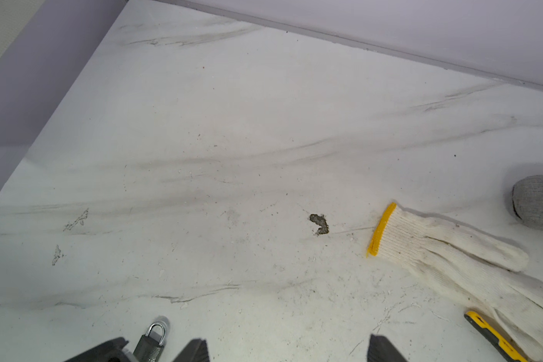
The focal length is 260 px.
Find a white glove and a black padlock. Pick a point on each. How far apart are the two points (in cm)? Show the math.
White glove: at (444, 250), depth ≈ 29.8 cm
Black padlock: at (149, 348), depth ≈ 32.0 cm
Gap in the image plane ≈ 37.0 cm
Depth gap = 32.0 - 29.8 = 2.2 cm
Total distance = sqrt(gap in the image plane^2 + depth gap^2) = sqrt(37.0^2 + 2.2^2) = 37.1 cm
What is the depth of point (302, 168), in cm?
37.0
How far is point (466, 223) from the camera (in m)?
0.317
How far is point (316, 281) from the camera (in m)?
0.324
